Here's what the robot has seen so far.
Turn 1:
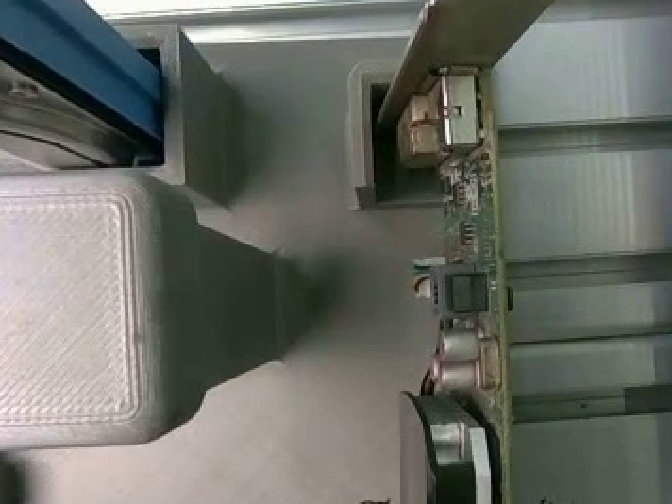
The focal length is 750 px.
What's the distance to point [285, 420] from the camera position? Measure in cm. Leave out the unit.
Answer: 21.6
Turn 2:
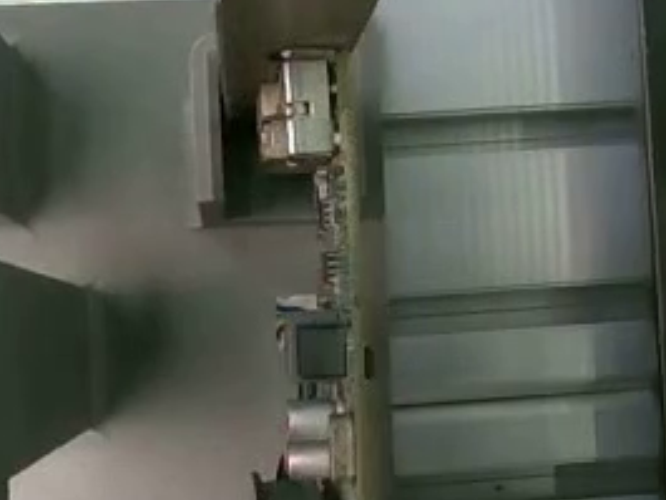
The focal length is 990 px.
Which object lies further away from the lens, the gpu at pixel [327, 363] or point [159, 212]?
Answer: point [159, 212]
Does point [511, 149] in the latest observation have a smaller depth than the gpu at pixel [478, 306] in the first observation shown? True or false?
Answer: False
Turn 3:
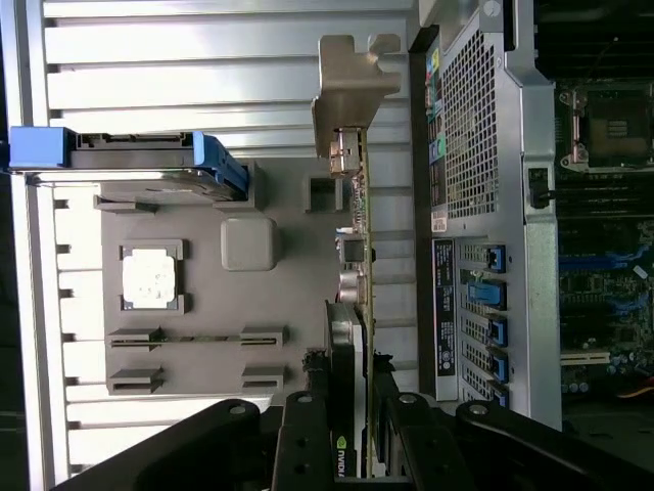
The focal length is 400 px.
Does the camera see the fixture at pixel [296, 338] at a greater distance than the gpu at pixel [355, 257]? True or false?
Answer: True
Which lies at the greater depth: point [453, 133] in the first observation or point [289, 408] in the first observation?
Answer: point [289, 408] in the first observation
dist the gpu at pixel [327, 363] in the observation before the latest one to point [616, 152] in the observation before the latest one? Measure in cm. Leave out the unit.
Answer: 10.6
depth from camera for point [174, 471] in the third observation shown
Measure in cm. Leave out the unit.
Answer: 8.2
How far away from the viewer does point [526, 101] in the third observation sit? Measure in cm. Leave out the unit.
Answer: 19.4
